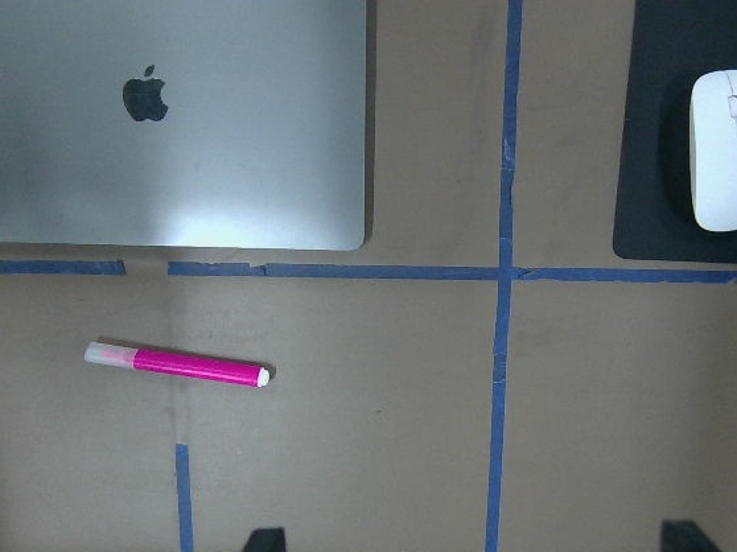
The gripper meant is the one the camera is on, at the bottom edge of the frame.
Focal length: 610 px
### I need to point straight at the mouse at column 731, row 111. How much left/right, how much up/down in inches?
7.9 in to the right and 6.7 in up

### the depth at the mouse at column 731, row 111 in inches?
16.8 in

